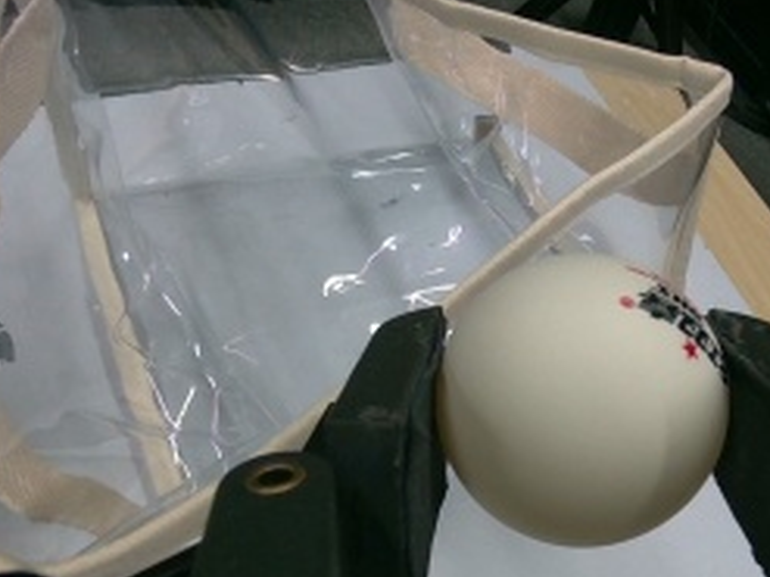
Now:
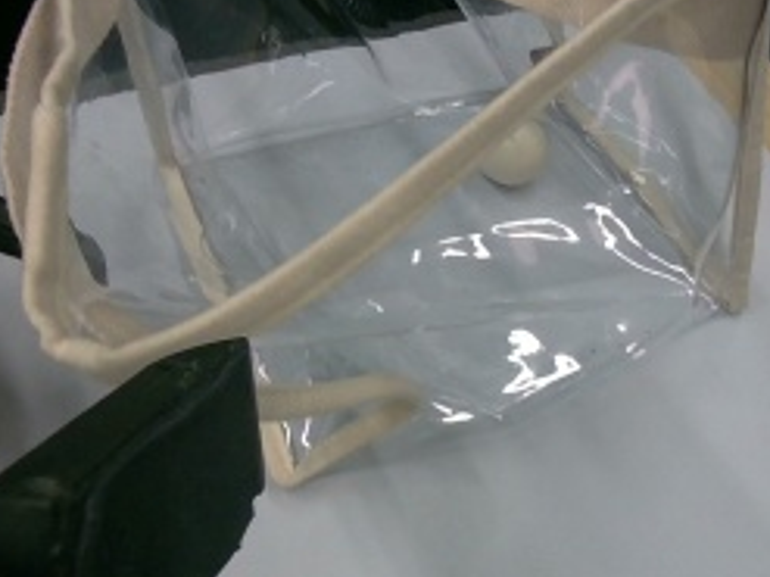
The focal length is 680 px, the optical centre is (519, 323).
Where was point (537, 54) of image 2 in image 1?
[481, 123]
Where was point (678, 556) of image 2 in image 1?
out of view
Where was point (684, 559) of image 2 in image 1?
out of view
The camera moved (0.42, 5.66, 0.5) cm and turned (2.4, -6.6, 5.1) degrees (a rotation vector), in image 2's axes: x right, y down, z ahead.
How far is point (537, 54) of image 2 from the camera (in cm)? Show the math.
Match in image 1: (481, 123)
Lens distortion: small
Corrected for the turn = (481, 123) rotated by (-2.4, 6.6, -5.1) degrees = (543, 154)
Disparity in y = 154 − 54 = 100 px
Pixels from centre = 154 − 323 = -169 px
Depth = (focal length × move down − pixels from centre × move ahead) ÷ disparity = (680 × 5.66 − (-169) × 0.5) ÷ 100 = (3848.8 − (-84.5)) ÷ 100 = 3933.3 ÷ 100 = 39.3 cm
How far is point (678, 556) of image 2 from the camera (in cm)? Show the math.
Match in image 1: out of view, so can't triangulate
Estimated depth ≈ 28.4 cm
